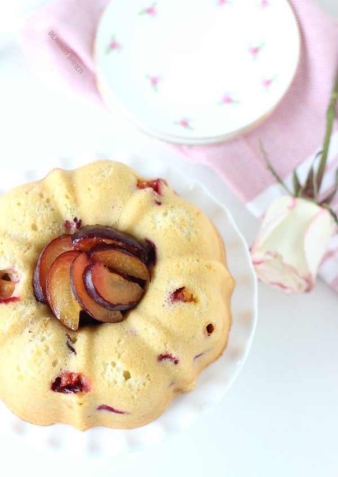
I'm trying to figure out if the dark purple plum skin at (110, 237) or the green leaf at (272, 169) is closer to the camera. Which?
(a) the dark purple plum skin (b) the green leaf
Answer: (a)
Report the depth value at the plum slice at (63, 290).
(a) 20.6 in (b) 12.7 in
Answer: (a)
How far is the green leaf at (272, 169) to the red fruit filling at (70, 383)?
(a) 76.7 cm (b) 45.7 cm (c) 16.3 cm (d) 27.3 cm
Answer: (d)
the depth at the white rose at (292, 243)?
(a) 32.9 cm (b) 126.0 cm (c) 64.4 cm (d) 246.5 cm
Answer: (c)
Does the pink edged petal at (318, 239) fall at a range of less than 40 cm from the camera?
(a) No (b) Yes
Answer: (a)
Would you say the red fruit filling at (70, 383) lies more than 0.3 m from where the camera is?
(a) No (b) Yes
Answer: (b)
